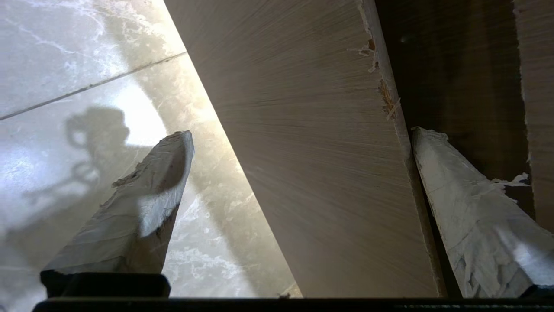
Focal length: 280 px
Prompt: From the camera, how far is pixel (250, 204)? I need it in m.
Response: About 0.517 m from the camera.

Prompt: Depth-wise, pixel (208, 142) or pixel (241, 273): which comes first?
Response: That's pixel (208, 142).

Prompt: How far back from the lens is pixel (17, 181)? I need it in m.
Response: 0.385 m, roughly.

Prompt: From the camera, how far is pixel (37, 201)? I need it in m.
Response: 0.397 m from the camera.

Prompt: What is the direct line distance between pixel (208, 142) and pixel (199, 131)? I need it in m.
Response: Best guess: 0.024 m.

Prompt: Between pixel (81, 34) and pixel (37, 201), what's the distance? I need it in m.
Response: Approximately 0.247 m.

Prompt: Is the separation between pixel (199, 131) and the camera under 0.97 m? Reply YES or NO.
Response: YES

